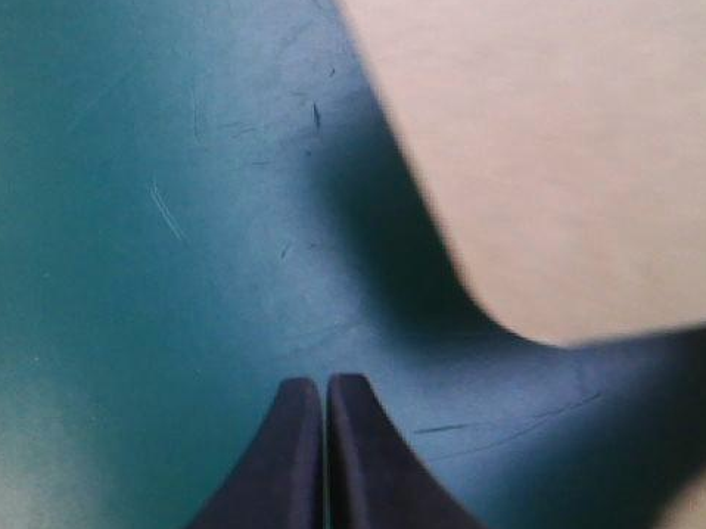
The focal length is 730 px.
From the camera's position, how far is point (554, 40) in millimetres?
224

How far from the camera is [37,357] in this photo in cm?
19.9

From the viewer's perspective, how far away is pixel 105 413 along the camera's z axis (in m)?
0.20

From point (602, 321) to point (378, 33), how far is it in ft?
0.35

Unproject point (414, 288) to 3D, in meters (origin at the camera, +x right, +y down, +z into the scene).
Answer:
(0.018, 0.007, 0.209)

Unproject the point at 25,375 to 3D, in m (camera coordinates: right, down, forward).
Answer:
(-0.089, 0.030, 0.198)

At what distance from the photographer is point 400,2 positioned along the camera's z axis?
0.737ft

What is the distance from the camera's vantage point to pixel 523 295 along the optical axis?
0.21 m

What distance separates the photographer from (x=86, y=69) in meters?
0.21

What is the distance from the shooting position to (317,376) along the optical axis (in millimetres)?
203

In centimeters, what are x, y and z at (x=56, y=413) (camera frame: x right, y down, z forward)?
(-8.0, 4.0, 19.6)

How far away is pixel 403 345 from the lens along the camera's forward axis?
20.6 cm

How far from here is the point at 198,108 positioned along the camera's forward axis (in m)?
0.21

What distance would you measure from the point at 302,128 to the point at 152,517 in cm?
11.6

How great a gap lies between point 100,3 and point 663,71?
0.563ft

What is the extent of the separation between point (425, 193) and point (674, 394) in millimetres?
88

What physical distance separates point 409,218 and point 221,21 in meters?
0.08
